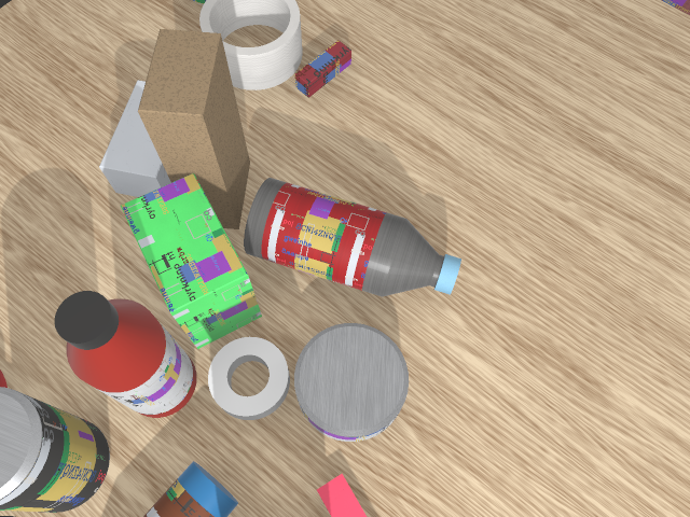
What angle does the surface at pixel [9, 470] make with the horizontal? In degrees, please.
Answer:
1 deg
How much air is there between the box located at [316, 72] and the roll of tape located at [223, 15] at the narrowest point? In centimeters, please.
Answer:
1.4 cm
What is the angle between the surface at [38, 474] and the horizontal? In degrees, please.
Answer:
90 deg
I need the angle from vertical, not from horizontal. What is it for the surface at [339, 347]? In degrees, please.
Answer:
90 deg
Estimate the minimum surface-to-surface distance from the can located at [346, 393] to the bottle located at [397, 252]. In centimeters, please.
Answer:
2.7 cm
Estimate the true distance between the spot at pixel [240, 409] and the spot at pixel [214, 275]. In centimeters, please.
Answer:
10.7 cm
